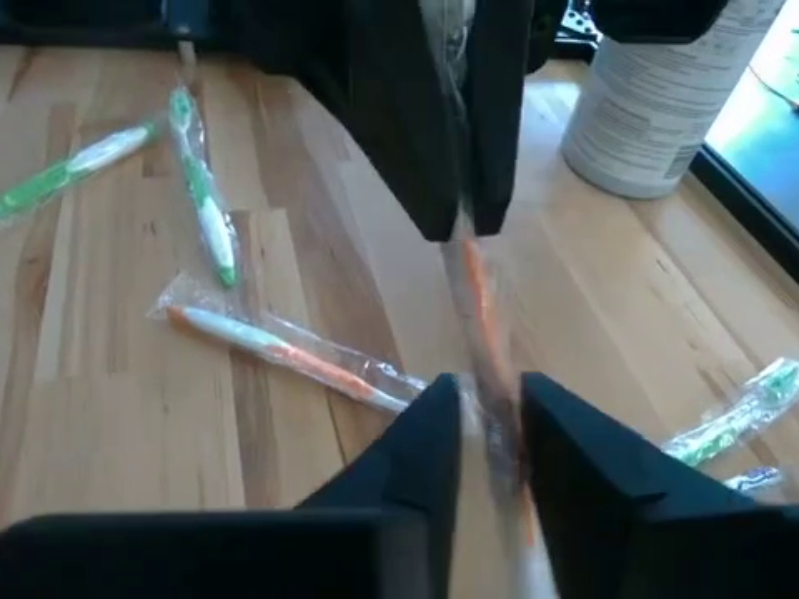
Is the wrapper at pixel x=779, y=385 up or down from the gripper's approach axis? down
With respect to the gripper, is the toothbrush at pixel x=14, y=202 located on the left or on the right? left
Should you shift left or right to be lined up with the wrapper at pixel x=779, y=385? right
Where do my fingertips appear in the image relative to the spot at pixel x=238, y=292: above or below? below
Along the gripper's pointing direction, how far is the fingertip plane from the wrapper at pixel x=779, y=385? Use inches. 7.6 inches
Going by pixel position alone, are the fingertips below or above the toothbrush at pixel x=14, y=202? below
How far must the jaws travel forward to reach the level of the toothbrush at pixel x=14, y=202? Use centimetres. 22.0 centimetres
